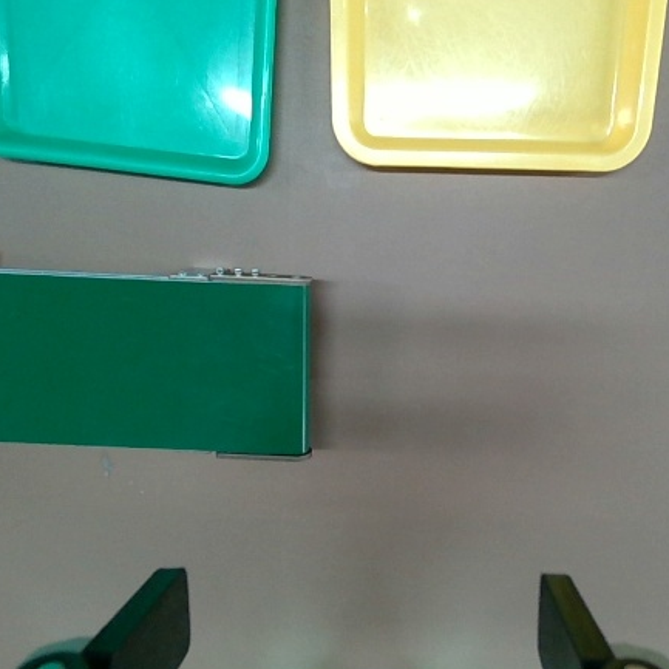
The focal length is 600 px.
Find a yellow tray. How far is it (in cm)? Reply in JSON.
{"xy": [472, 82], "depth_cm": 50.6}
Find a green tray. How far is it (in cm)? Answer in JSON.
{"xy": [149, 85], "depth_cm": 50.5}
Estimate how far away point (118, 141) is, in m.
0.517
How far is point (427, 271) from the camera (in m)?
0.551
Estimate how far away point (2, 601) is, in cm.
64.9
